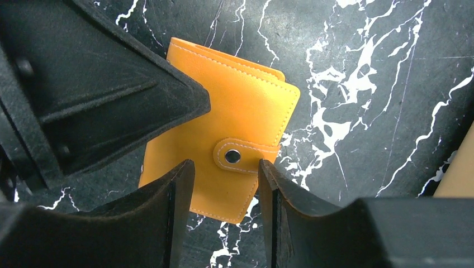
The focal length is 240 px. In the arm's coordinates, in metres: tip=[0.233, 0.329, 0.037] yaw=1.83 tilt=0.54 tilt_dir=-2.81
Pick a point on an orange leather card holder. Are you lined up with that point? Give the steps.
Orange leather card holder: pixel (231, 138)
Where the gripper would land: (224, 163)
Offset right in the image ≈ 0.004 m
Offset up in the image ≈ 0.016 m
Image right, in the arm's axes = (cos(yaw), sin(yaw)) = (cos(1.83), sin(1.83)) = (-0.256, 0.967)
Image up, in the arm's axes = (-sin(yaw), cos(yaw)) = (-0.967, -0.256)
Move = offset right · image right + offset up · image up = 0.004 · (-0.256, 0.967) + 0.016 · (-0.967, -0.256) = (-0.016, 0.000) m
Goal = tip + move = (0.233, 0.329) + (-0.016, 0.000) = (0.217, 0.329) m
Length of the move = √((-0.016)² + 0.000²) = 0.016 m
Lined up (within 0.02 m)? 0.016 < 0.02, so yes
